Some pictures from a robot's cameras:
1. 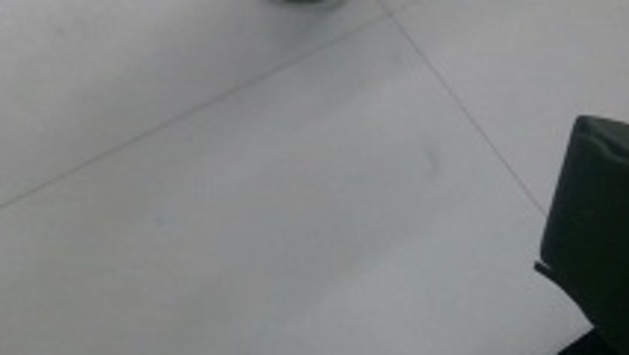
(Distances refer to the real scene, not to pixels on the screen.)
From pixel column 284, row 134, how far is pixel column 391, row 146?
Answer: 31mm
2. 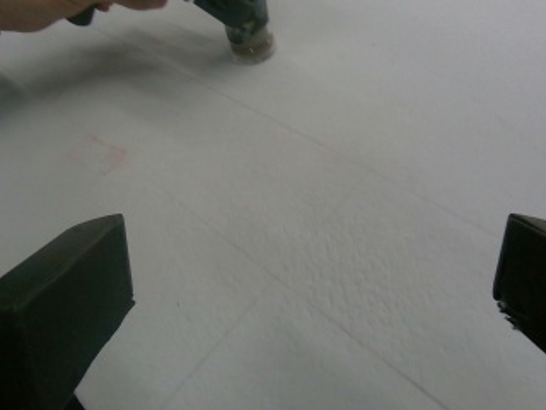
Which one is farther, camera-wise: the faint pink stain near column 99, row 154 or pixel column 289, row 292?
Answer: The faint pink stain near column 99, row 154
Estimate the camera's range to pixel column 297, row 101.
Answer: 283mm
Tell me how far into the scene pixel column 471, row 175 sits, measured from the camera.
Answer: 228mm
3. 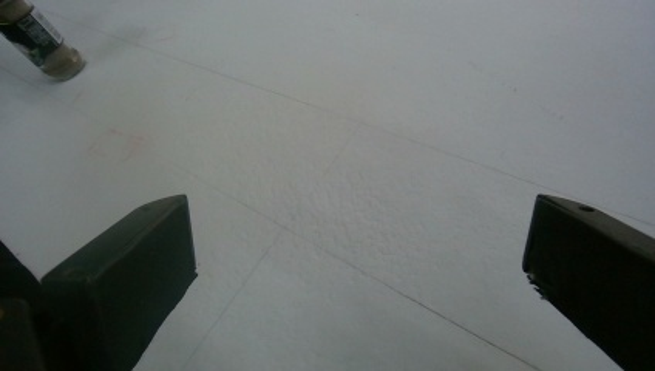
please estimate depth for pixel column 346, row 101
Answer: 254mm
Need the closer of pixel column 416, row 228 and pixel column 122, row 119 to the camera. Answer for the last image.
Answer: Pixel column 416, row 228
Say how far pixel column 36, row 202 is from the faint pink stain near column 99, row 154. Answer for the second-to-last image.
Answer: 54mm
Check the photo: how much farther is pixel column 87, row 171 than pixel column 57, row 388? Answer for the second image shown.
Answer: 206mm
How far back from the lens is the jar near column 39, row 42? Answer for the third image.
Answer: 302mm
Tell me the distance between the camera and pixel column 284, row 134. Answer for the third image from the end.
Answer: 183mm
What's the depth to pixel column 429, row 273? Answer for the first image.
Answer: 178mm
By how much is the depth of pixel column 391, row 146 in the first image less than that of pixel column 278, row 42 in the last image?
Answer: 118mm
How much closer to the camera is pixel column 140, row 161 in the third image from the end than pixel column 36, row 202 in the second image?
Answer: 90mm
